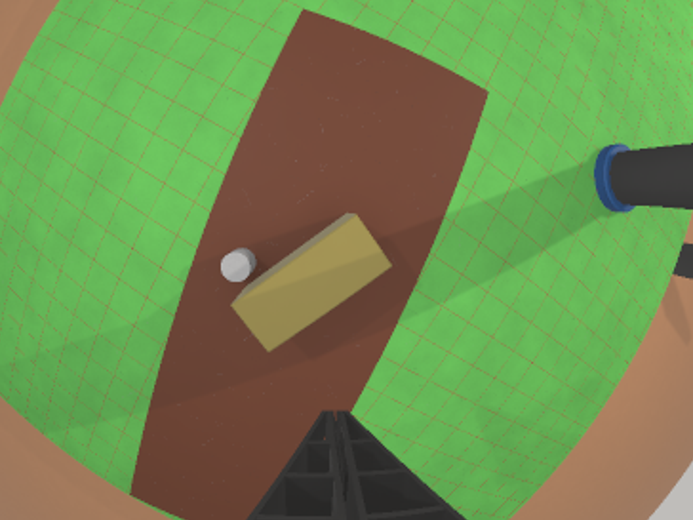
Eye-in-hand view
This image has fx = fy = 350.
Give me the depth of the cylinder at x=238, y=265.
=> Around 31.3 cm.
Does the gap between the lens and the block at x=311, y=280 exceed 40 cm?
=> No.
If I drew a straight line from the block at x=311, y=280 to the cylinder at x=238, y=265, how long would it be?
=> Around 7.7 cm.
What's the spatial distance between the surface at x=318, y=227 and the surface at x=40, y=162?
=> Around 35.5 cm.
Looking at this photo, what's the depth of the surface at x=214, y=73?
=> Around 31.4 cm.
What's the distance to the surface at x=250, y=100 from the camera position?
=> Around 32.3 cm.
Please tell me the depth of the surface at x=138, y=187 as seen from the camera.
=> Around 32.3 cm.
Based on this photo, what's the distance between the surface at x=290, y=61 and the surface at x=316, y=366?
=> Around 32.4 cm.
